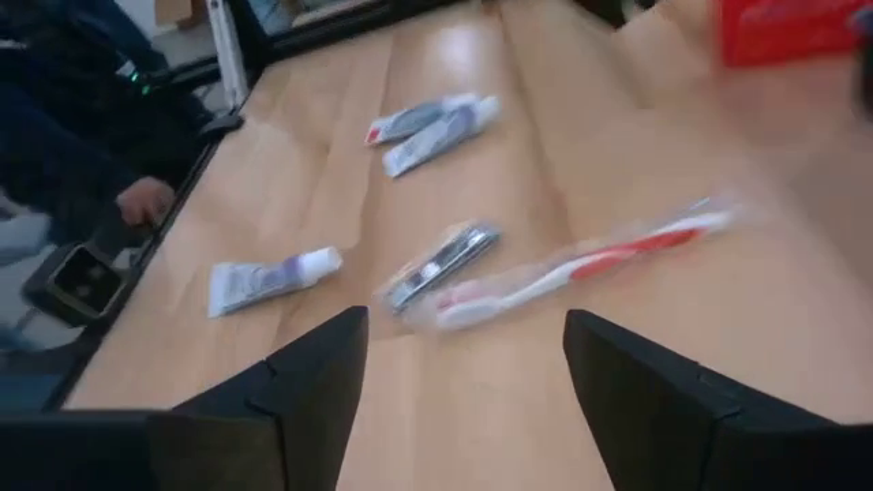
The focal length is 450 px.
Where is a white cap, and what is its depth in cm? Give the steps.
Position in the image: (322, 261)
Opposite edges: (300, 271), (342, 259)
Span in the image = √((342 − 300)² + (271 − 259)²) = 44 px
Actual span ≈ 2.7 cm
Depth = focal length × actual span ÷ span in the image = 450 × 2.7 ÷ 44 = 27.6 cm
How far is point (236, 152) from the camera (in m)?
0.465
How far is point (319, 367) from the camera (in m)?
0.071
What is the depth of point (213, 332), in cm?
28.8
